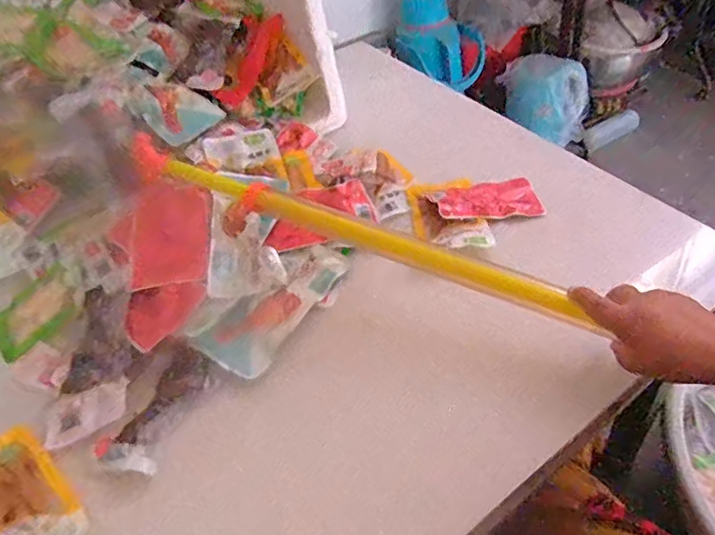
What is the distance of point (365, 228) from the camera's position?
521 millimetres

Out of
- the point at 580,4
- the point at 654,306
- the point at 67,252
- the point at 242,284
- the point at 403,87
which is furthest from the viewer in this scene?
the point at 580,4

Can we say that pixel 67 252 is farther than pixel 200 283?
Yes

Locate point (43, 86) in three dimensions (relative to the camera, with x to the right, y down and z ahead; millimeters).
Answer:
(-353, -210, 692)

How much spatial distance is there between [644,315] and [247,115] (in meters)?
0.555

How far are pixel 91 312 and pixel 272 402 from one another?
210mm

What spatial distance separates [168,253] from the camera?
587 mm

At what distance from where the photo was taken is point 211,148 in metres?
0.667

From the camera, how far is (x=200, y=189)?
0.608m

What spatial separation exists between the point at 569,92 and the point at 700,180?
492 mm

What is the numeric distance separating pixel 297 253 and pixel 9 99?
38.2cm

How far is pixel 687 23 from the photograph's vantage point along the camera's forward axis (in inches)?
52.31

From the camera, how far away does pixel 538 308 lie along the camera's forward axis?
0.459m

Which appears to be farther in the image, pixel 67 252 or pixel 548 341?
pixel 67 252

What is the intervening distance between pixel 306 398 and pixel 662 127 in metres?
1.463

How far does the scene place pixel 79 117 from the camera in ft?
2.073

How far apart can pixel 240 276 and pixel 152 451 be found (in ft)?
0.570

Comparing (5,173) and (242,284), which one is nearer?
(242,284)

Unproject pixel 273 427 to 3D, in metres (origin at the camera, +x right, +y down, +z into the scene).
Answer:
(-0.068, 0.140, 0.487)

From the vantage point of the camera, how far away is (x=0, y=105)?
2.239 feet

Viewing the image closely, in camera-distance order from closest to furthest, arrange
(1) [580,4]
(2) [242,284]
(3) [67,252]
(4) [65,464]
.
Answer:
1. (4) [65,464]
2. (2) [242,284]
3. (3) [67,252]
4. (1) [580,4]

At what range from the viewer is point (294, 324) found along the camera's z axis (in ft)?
1.777

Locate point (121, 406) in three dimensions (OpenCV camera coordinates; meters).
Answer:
(-0.196, 0.119, 0.502)
